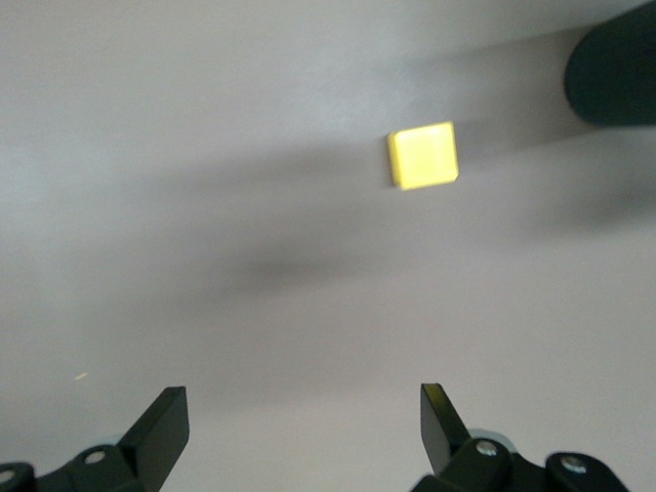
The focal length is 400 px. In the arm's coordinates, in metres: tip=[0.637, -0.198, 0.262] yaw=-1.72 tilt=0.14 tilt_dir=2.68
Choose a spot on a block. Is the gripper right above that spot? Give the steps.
Block: at (422, 153)
Going straight down, the gripper lands at: (328, 241)
Gap right in the picture ≈ 0.086 m
Gap up in the picture ≈ 0.091 m
Picture right, in the arm's axes = (cos(yaw), sin(yaw)) = (cos(-1.72), sin(-1.72)) = (-0.149, -0.989)
Picture up, in the arm's axes = (-sin(yaw), cos(yaw)) = (0.989, -0.149)
Move = gap right * picture right + gap up * picture up = 0.086 * (-0.149, -0.989) + 0.091 * (0.989, -0.149) = (0.077, -0.099) m
Target = tip + move = (0.637, -0.198) + (0.077, -0.099) = (0.714, -0.297) m
Distance to move = sqrt(0.077^2 + (-0.099)^2) = 0.125 m
Lined up (within 0.02 m)? 0.125 >= 0.02, so no
